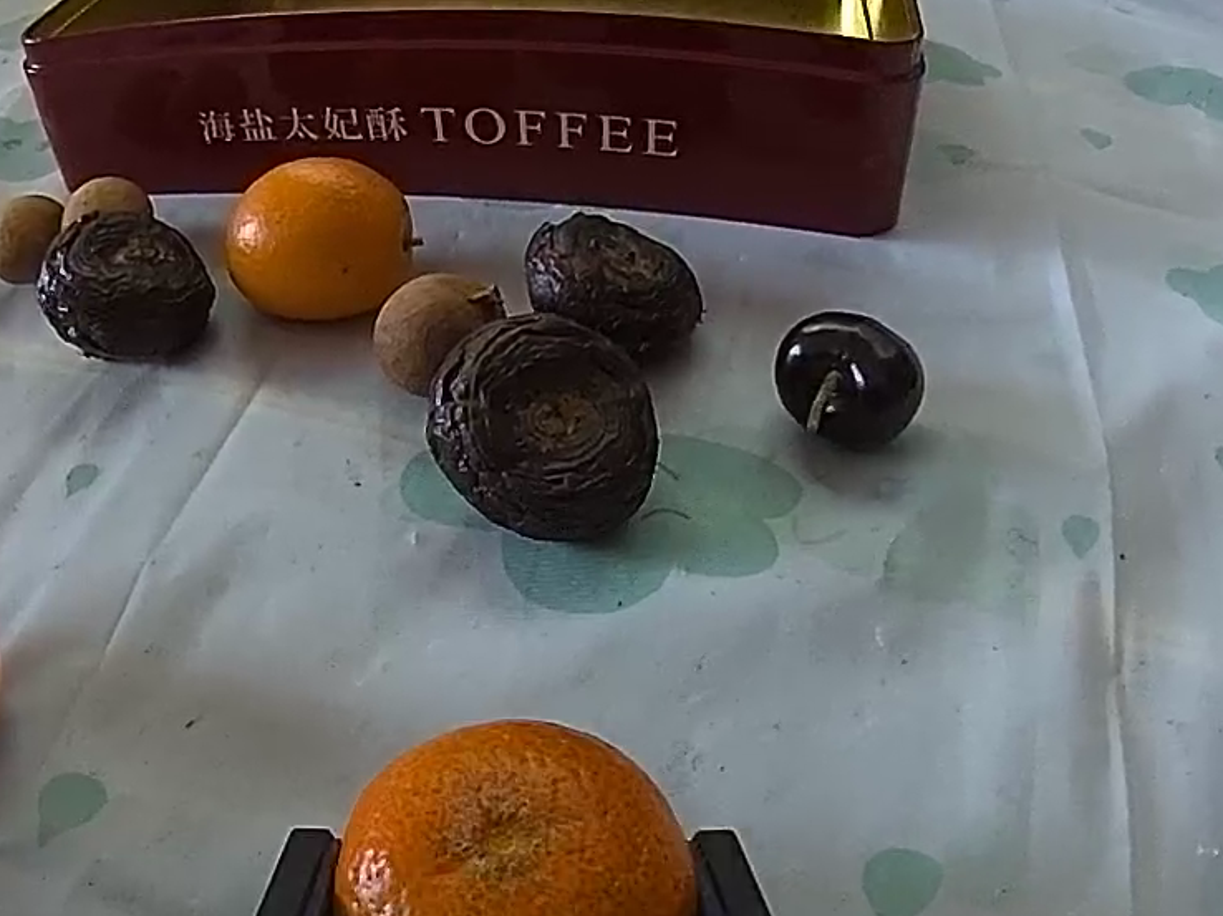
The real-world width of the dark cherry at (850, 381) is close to 2.7 centimeters.
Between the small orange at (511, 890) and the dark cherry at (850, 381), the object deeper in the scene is the dark cherry.
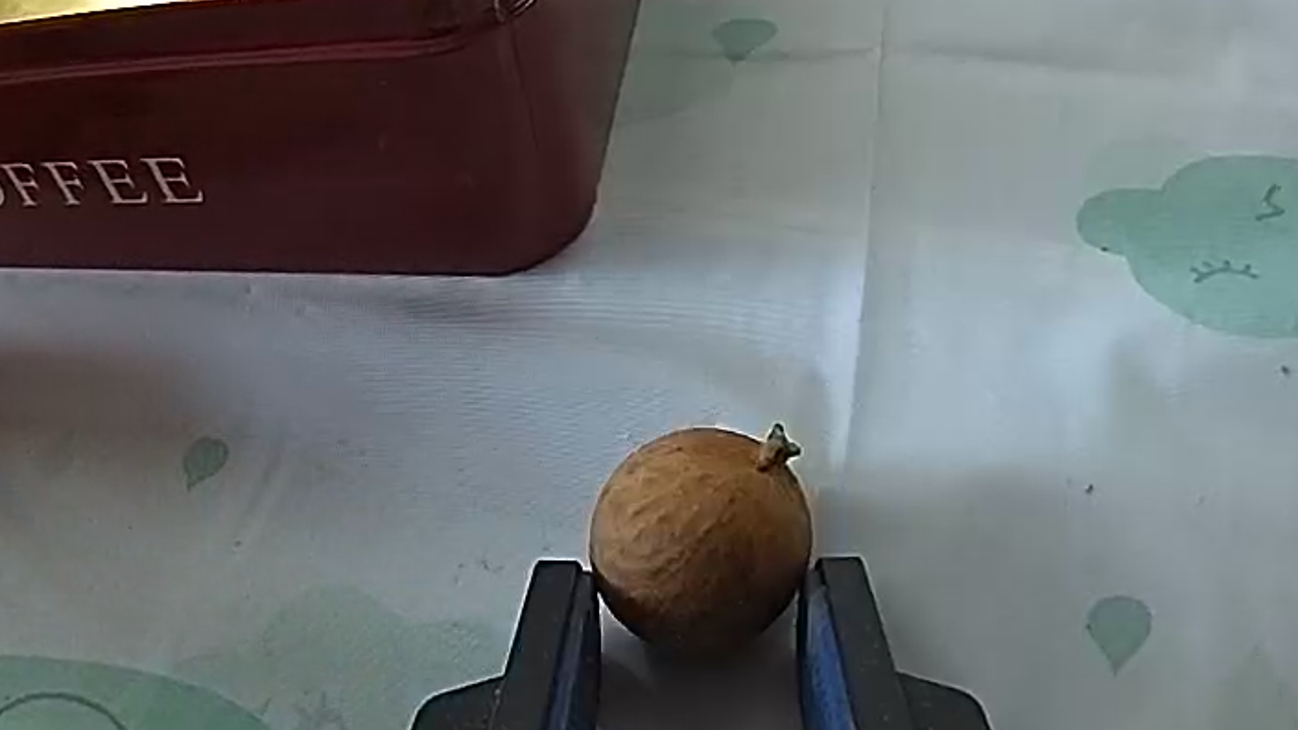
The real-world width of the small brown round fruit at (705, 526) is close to 2.4 centimeters.
